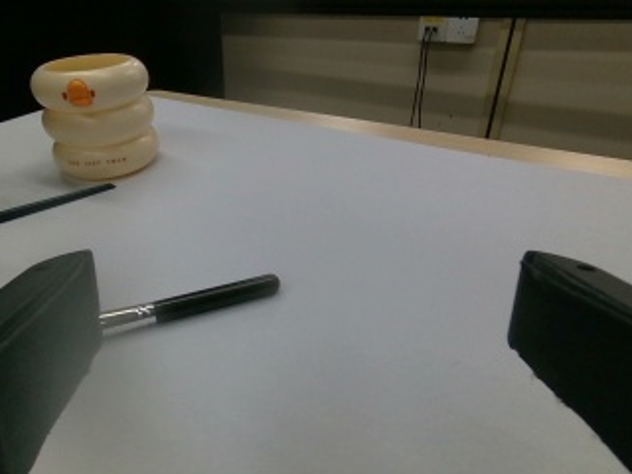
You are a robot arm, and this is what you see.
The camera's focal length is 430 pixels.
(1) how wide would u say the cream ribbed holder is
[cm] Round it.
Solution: I'd say 10 centimeters.
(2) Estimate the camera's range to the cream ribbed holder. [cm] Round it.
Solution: Approximately 35 centimeters.
